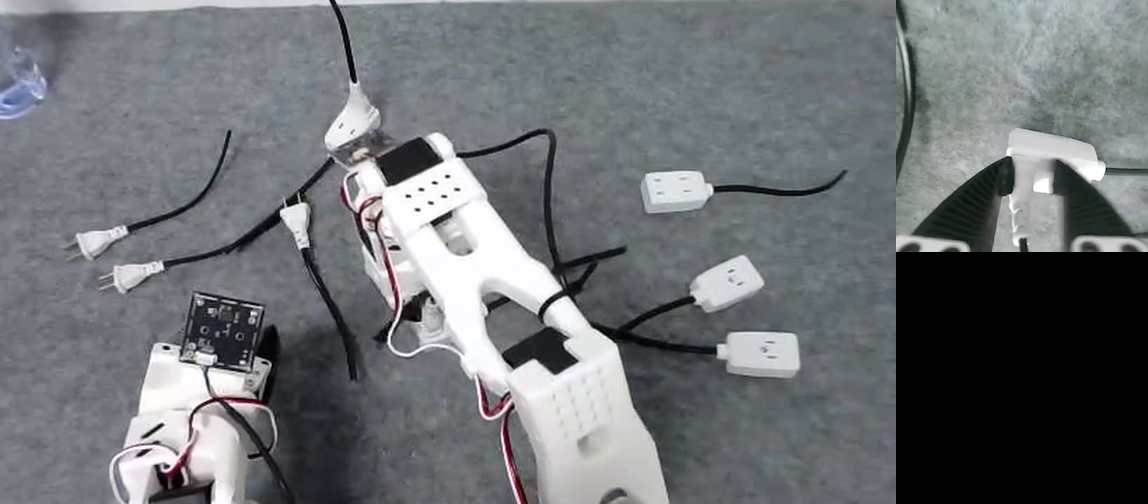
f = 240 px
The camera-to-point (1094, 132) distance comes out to 5.2 inches.
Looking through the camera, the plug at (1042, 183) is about 4.7 inches away.
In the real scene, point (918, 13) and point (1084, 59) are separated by 2.8 inches, point to point.
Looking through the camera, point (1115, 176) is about 5.9 inches away.
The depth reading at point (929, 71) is 4.6 inches.
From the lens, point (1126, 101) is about 4.7 inches away.
